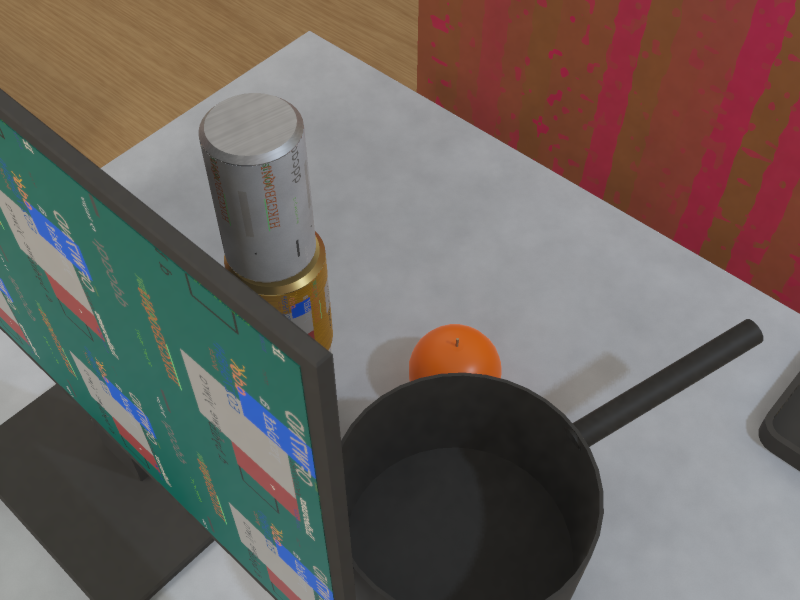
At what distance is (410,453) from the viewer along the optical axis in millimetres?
829

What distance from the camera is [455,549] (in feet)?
2.561

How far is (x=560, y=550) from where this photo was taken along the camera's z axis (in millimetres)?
780

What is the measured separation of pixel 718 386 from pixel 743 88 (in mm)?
399

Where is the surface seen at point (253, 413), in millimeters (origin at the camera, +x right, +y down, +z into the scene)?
(-64, 50, 416)

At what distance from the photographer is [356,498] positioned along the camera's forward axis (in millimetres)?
801

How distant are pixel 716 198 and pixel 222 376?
37.61 inches

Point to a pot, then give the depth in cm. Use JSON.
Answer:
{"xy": [490, 482], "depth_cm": 81.7}

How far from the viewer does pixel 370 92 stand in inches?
44.59

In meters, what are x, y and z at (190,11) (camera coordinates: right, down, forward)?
(-0.524, -0.721, 2.381)

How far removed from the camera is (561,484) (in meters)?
0.781

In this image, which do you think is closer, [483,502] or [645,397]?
[645,397]

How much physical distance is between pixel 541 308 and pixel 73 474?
458mm

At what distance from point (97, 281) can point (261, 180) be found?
0.152 metres

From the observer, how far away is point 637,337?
3.005 feet

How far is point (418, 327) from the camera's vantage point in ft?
3.026

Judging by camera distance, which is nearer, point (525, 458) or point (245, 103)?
point (245, 103)

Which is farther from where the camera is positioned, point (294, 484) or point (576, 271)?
point (576, 271)
